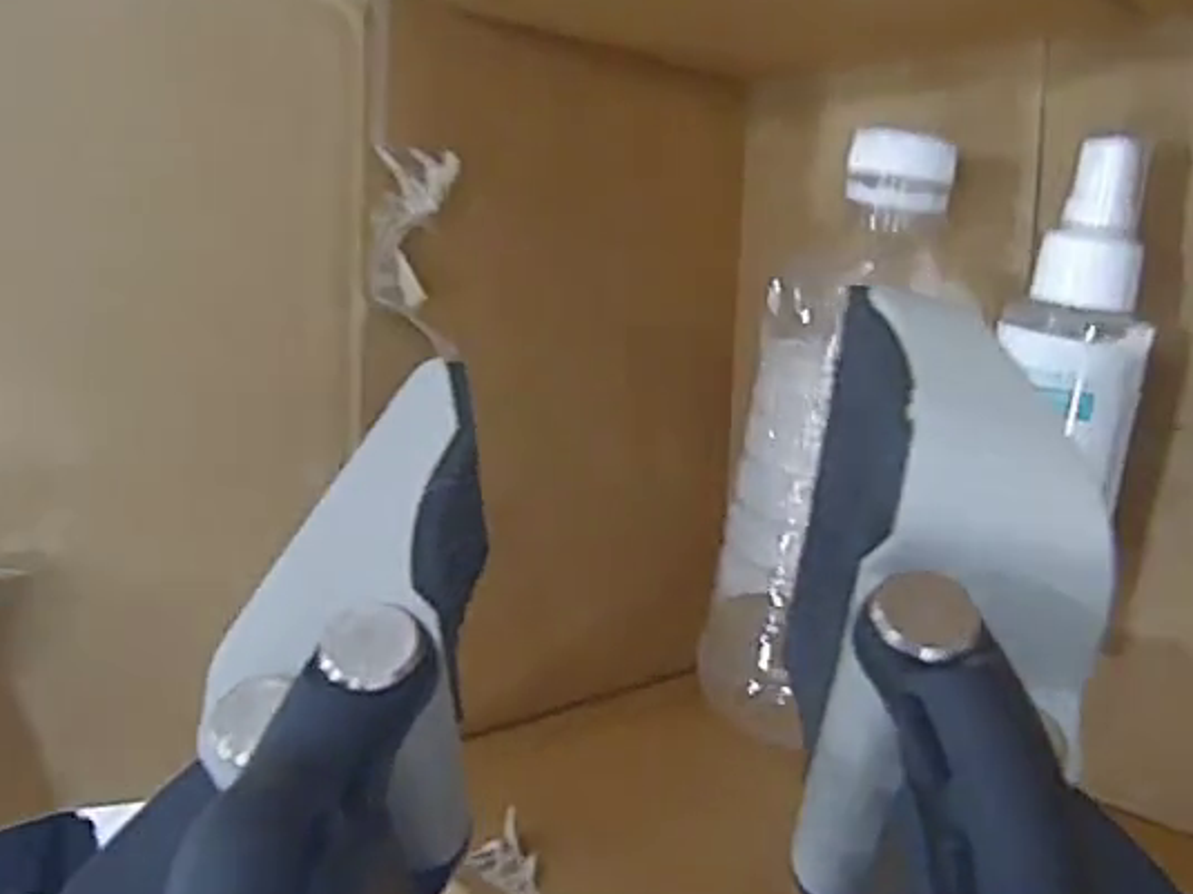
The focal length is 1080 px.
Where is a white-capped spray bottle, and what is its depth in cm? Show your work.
Location: (1078, 333)
Endpoints: (1025, 297), (1151, 326)
Size in the image = sqrt((1151 - 1025)^2 + (326 - 297)^2) = 129 px
Actual size: about 3.5 cm
Depth = focal length * actual size / size in the image = 1080 * 3.5 / 129 = 29.3 cm
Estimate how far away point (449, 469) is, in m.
0.11
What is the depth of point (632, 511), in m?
0.36
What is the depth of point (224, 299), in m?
0.28
